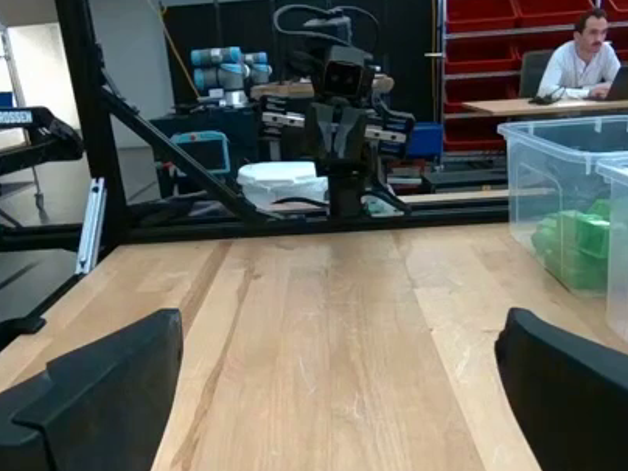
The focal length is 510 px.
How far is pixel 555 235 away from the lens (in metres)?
0.549

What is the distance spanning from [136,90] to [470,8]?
10.049ft

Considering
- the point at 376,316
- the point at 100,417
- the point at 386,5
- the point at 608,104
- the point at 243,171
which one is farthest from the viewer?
the point at 386,5

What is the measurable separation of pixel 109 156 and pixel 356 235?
0.388 metres

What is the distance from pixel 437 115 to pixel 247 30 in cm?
189.8

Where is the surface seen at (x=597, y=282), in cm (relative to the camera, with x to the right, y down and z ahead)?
(28.2, 4.7, 50.7)

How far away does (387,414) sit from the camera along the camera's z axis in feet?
1.162

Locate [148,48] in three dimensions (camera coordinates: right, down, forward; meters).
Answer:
(-1.528, -1.717, 4.575)

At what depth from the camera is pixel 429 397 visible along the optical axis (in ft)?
1.219

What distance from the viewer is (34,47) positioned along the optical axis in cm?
389.4

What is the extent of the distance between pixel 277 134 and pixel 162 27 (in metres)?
4.488

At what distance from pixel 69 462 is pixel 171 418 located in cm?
32.2

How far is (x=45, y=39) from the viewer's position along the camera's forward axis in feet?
12.773

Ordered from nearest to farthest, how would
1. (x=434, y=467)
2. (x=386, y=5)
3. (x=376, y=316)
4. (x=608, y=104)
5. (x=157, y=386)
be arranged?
(x=157, y=386) → (x=434, y=467) → (x=376, y=316) → (x=608, y=104) → (x=386, y=5)

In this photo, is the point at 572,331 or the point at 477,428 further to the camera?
the point at 572,331

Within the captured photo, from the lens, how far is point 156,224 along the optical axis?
2.622 feet

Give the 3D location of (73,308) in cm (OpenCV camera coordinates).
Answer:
(-26.9, 8.2, 54.9)

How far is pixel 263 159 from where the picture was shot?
2873mm

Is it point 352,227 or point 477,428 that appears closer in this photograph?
point 477,428

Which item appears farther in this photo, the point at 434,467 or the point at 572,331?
the point at 572,331

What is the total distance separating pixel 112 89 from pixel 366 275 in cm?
46.0

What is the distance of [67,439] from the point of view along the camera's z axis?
0.061 meters

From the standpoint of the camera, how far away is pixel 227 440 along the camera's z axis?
13.16 inches
